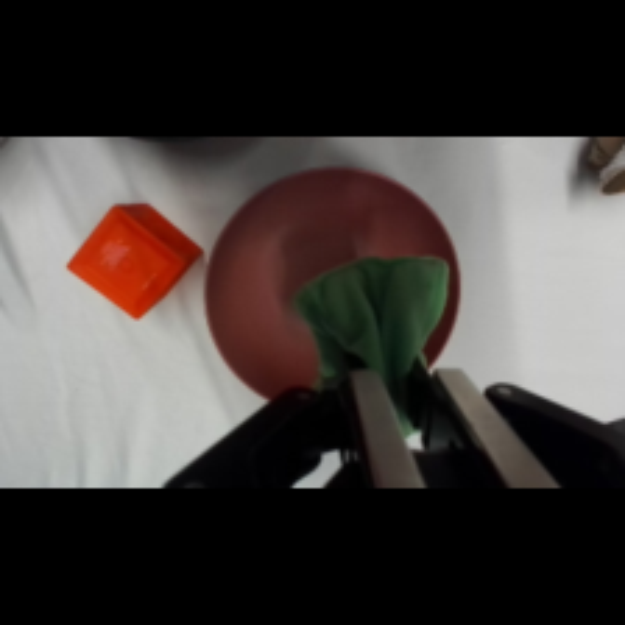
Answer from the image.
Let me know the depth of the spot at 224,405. about 31.6 cm
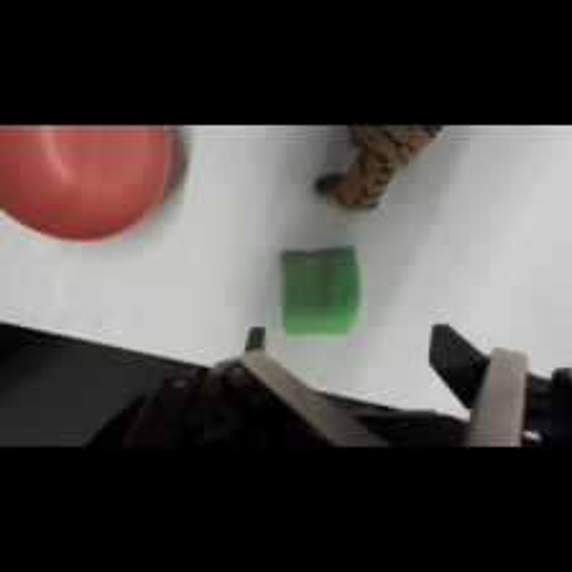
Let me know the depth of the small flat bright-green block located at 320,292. about 31.1 cm
